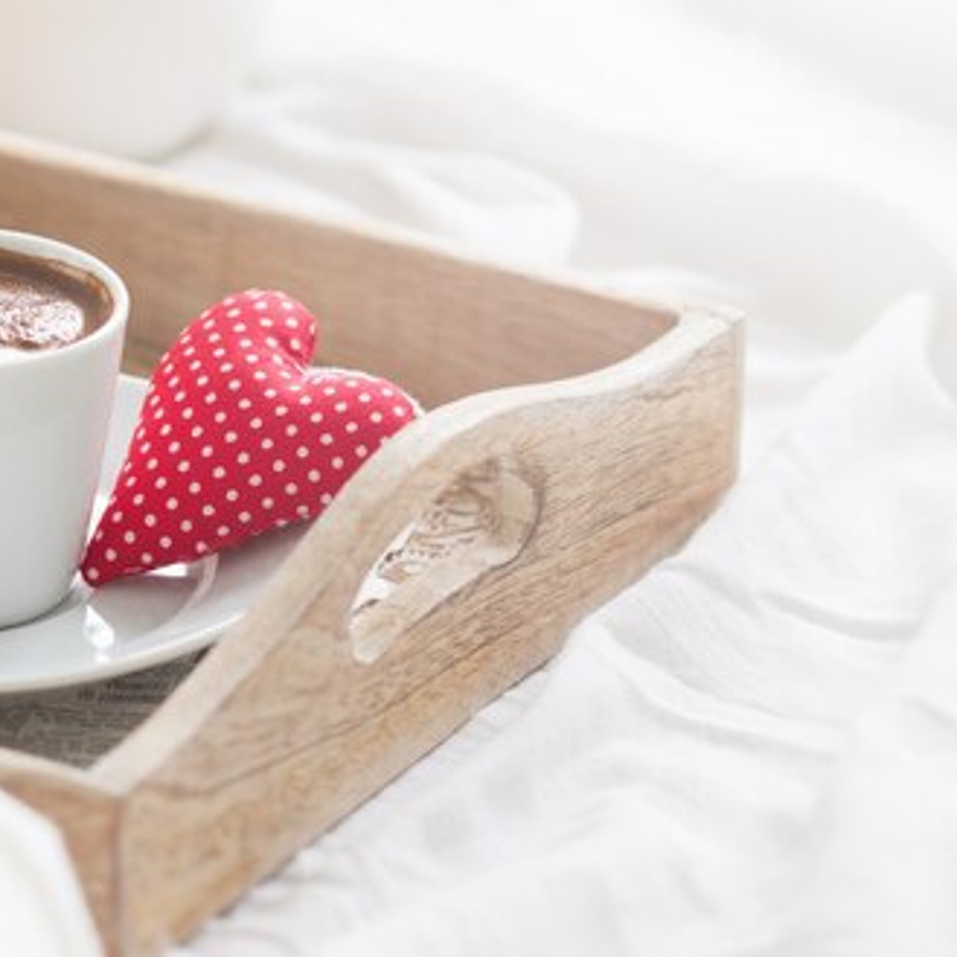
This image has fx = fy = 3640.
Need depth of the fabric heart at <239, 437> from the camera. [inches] 31.0 in.
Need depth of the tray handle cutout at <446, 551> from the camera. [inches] 32.1 in.
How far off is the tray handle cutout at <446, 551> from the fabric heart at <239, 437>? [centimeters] 6.0 cm.
